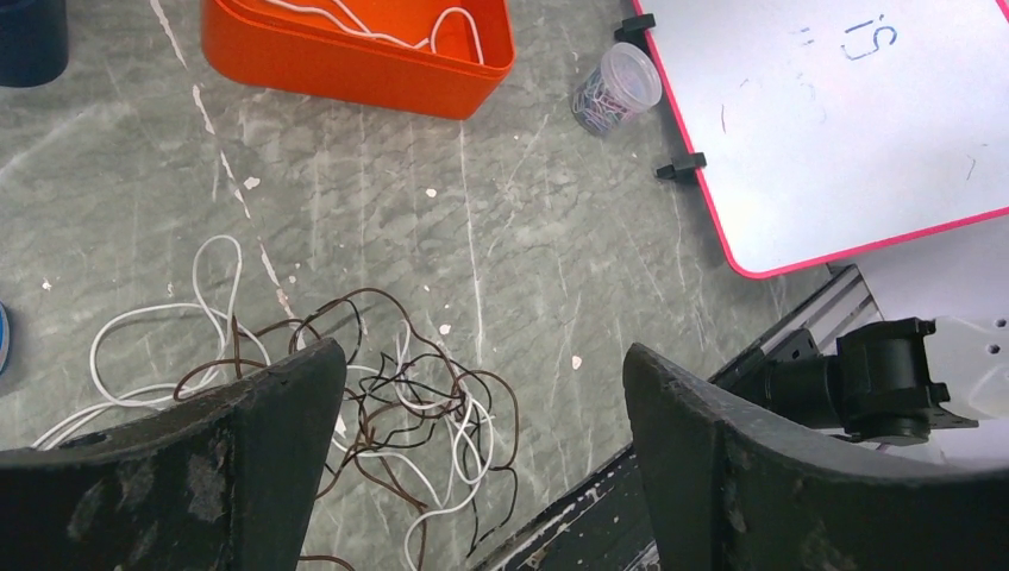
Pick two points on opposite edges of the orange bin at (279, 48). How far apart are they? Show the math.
True span ~ 18.7 cm
Edge pixels: (207, 60), (513, 60)
Apparent span = 513 - 207 = 306 px
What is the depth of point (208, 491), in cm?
8.1
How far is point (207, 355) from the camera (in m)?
0.257
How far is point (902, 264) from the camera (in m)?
0.623
